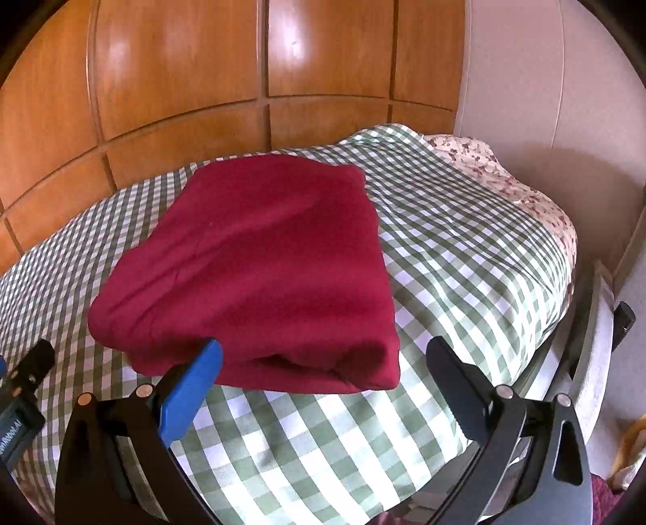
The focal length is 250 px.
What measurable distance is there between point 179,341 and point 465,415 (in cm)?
14.4

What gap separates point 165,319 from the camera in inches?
4.86

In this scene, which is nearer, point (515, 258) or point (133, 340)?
point (133, 340)

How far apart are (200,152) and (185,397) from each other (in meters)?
0.592

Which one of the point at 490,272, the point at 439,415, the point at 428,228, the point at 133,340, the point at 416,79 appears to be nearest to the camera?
the point at 133,340

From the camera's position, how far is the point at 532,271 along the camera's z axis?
0.887 ft

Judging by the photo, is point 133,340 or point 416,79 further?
point 416,79

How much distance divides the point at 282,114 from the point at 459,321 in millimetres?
599

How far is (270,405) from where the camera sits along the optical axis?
0.157 m

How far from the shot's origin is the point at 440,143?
0.637 m

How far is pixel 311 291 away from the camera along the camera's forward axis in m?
0.141

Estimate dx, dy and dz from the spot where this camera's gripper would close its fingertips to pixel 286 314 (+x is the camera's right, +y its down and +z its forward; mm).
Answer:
(-19, -13, 2)

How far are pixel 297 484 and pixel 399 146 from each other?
0.718m

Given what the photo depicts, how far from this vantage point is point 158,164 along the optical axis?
1.514ft

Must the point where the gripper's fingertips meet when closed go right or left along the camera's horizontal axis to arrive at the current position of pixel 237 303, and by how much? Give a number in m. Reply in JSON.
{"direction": "left", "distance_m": 0.048}

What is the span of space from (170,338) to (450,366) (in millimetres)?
144

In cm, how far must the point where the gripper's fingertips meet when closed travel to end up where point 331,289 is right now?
3.0

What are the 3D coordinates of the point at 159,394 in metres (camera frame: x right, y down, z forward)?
(-0.057, 0.044, 0.067)

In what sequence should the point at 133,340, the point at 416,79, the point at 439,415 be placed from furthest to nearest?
the point at 416,79, the point at 439,415, the point at 133,340

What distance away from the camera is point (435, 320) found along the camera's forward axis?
0.199m

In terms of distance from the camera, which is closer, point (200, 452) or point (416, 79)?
point (200, 452)

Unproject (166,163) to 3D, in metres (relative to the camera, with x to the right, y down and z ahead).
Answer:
(-0.365, -0.258, 0.471)

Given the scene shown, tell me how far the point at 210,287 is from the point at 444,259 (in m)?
0.253

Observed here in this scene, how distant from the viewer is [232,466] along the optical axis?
0.123 metres

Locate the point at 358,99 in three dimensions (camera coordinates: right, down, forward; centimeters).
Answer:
(11.3, -49.5, 58.7)

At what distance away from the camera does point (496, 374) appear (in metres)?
0.193

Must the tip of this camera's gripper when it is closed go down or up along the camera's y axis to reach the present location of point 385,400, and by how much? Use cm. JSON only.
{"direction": "down", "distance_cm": 5.9}
